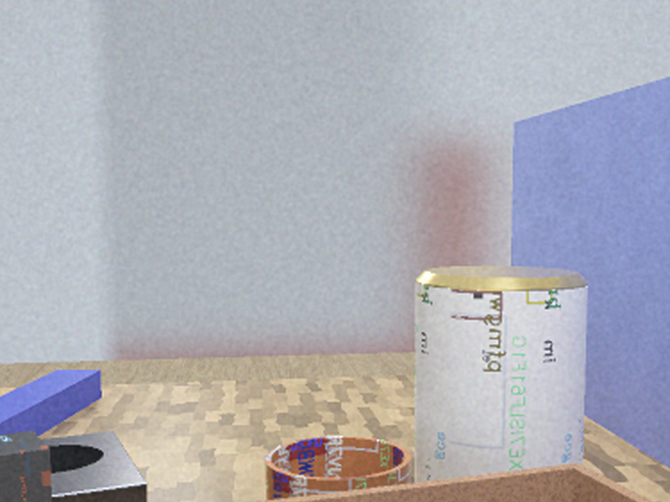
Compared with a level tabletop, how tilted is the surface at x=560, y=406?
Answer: about 90°
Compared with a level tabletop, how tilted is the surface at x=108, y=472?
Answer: about 0°
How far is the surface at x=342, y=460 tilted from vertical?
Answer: about 2°
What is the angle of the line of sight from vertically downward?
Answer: about 87°
